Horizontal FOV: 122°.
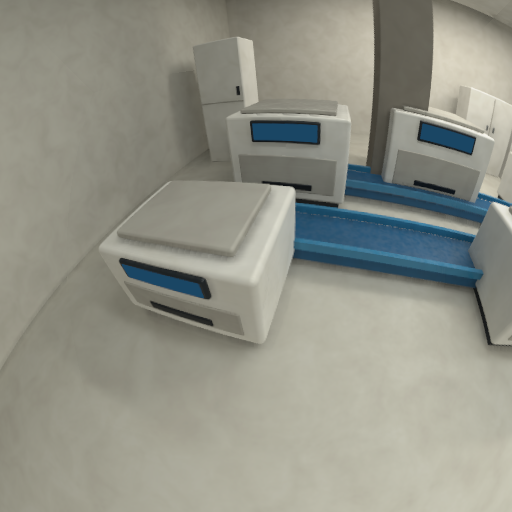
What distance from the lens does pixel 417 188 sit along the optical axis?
2695 mm

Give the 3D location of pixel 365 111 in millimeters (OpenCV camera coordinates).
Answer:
(2723, -3593, 4817)

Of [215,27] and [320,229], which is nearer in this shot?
[320,229]

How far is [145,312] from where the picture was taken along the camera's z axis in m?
1.856

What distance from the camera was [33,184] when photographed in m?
1.653

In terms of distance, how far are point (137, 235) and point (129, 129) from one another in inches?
96.73

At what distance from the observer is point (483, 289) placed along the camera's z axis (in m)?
1.421

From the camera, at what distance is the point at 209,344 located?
5.309ft

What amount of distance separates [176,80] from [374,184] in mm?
3696

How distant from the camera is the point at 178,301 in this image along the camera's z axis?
55.53 inches

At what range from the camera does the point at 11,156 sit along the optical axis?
51.65 inches

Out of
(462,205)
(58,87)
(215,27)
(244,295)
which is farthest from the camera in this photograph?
(215,27)

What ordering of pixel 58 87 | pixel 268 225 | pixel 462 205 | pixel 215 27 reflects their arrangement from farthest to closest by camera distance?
pixel 215 27
pixel 462 205
pixel 58 87
pixel 268 225

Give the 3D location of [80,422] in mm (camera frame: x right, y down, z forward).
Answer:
(-1275, 1209, 1119)

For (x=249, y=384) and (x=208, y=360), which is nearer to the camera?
(x=249, y=384)

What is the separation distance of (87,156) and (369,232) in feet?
10.708

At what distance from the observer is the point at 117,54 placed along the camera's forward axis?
6.689 feet

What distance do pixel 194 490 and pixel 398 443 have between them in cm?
122.2

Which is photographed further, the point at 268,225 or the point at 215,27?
the point at 215,27

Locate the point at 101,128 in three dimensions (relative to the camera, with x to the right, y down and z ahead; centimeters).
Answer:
(-195.5, -161.3, 231.2)

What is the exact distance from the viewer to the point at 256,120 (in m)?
2.246

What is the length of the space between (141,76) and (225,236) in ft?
10.809

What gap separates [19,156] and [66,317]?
170.8 cm
